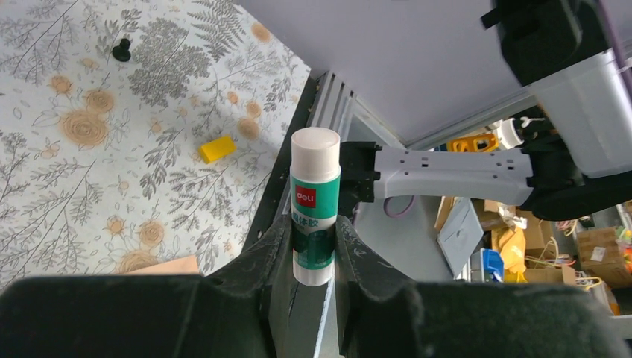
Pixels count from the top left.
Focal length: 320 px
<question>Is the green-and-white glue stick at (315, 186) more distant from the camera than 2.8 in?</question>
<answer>Yes.</answer>
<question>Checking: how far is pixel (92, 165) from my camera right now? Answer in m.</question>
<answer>0.356 m.</answer>
